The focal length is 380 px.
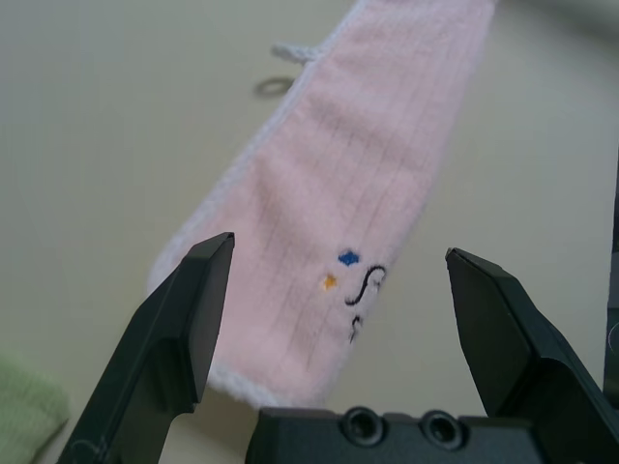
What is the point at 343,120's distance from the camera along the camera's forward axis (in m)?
0.243

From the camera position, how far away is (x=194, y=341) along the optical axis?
0.277ft

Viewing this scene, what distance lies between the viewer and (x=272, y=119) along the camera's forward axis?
0.236 meters

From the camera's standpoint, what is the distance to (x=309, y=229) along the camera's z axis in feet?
0.676

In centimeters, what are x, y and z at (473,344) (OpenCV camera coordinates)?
(4.5, 3.0, 10.4)

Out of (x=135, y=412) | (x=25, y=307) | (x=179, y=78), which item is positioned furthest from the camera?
(x=179, y=78)

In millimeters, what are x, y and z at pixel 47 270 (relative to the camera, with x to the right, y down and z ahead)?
(-135, 19, 196)

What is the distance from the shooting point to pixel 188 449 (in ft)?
0.560

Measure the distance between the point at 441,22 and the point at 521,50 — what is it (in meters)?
0.068

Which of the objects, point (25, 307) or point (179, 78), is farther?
point (179, 78)

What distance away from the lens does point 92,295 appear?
0.194 meters

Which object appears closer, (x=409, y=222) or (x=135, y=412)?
(x=135, y=412)

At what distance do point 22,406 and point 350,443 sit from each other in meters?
0.172

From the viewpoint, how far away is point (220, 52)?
26.8 cm

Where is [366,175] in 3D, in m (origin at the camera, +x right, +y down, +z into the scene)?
(0.034, -0.035, 0.227)

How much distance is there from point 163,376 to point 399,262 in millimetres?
158

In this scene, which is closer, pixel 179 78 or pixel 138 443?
pixel 138 443

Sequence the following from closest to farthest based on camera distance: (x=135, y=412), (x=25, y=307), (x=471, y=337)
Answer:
(x=135, y=412), (x=471, y=337), (x=25, y=307)

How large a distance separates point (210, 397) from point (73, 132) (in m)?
0.176

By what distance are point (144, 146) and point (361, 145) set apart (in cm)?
13.3

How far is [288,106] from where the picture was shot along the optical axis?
0.792ft

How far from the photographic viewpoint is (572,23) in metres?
0.326
